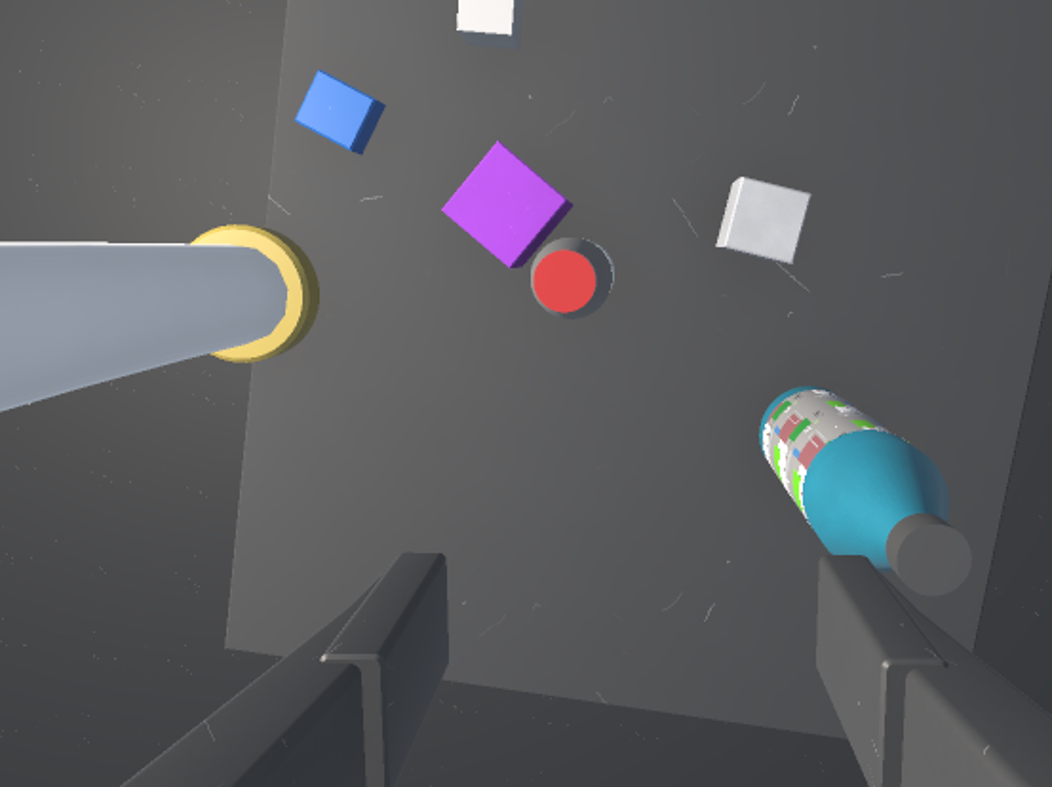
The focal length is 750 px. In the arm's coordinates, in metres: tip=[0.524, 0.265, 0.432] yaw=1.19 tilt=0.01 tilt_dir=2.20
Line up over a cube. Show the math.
Cube: pixel (763, 221)
Where the gripper would land: (628, 342)
Offset right in the image ≈ 0.081 m
Offset up in the image ≈ 0.079 m
Image right, in the arm's axes = (cos(yaw), sin(yaw)) = (cos(1.19), sin(1.19)) = (0.372, 0.928)
Image up, in the arm's axes = (-sin(yaw), cos(yaw)) = (-0.928, 0.372)
Move = offset right · image right + offset up · image up = 0.081 · (0.372, 0.928) + 0.079 · (-0.928, 0.372) = (-0.043, 0.105) m
Goal = tip + move = (0.524, 0.265) + (-0.043, 0.105) = (0.481, 0.370) m
Length of the move = √((-0.043)² + 0.105²) = 0.113 m
Lined up to begin with (within 0.02 m)? 0.113 ≥ 0.02, so no
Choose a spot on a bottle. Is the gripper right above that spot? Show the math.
Bottle: pixel (571, 278)
Where the gripper would land: (628, 342)
Offset right in the image ≈ -0.028 m
Offset up in the image ≈ 0.048 m
Image right, in the arm's axes = (cos(yaw), sin(yaw)) = (cos(1.19), sin(1.19)) = (0.372, 0.928)
Image up, in the arm's axes = (-sin(yaw), cos(yaw)) = (-0.928, 0.372)
Move = offset right · image right + offset up · image up = -0.028 · (0.372, 0.928) + 0.048 · (-0.928, 0.372) = (-0.055, -0.008) m
Goal = tip + move = (0.524, 0.265) + (-0.055, -0.008) = (0.469, 0.257) m
Length of the move = √((-0.055)² + (-0.008)²) = 0.056 m
Lined up (within 0.02 m)? 0.056 ≥ 0.02, so no
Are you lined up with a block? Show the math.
Block: pixel (339, 113)
Where the gripper would land: (628, 342)
Offset right in the image ≈ -0.182 m
Offset up in the image ≈ 0.148 m
Image right, in the arm's axes = (cos(yaw), sin(yaw)) = (cos(1.19), sin(1.19)) = (0.372, 0.928)
Image up, in the arm's axes = (-sin(yaw), cos(yaw)) = (-0.928, 0.372)
Move = offset right · image right + offset up · image up = -0.182 · (0.372, 0.928) + 0.148 · (-0.928, 0.372) = (-0.205, -0.114) m
Goal = tip + move = (0.524, 0.265) + (-0.205, -0.114) = (0.319, 0.151) m
Length of the move = √((-0.205)² + (-0.114)²) = 0.235 m
Lined up (within 0.02 m)? 0.235 ≥ 0.02, so no
